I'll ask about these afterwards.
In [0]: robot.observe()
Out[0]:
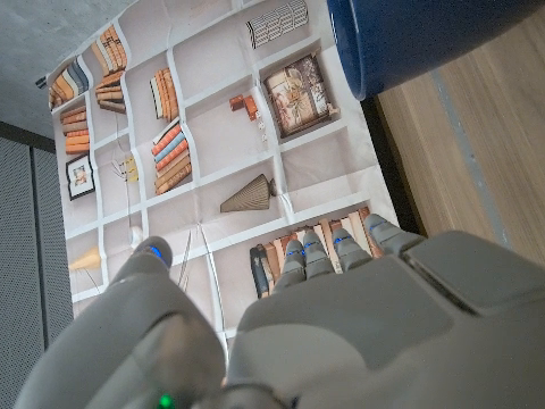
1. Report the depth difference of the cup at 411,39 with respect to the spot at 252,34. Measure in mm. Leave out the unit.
-459
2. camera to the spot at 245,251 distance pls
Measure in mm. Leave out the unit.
524
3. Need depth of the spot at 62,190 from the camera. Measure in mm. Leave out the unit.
721
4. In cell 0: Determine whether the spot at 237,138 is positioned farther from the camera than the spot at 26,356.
no
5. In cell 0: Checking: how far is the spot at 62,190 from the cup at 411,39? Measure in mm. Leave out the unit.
891
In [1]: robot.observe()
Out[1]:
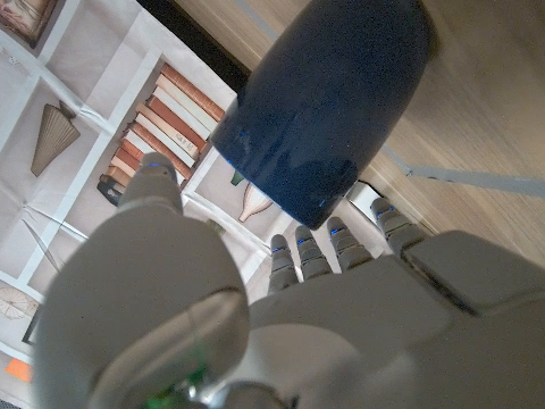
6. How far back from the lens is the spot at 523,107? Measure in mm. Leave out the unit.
120
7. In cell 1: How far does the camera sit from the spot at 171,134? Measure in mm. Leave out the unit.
465
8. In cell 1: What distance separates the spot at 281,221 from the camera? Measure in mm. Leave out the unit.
506
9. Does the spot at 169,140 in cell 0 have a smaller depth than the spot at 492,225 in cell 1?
no
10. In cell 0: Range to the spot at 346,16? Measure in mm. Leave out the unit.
168
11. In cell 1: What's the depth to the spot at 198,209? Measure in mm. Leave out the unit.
489
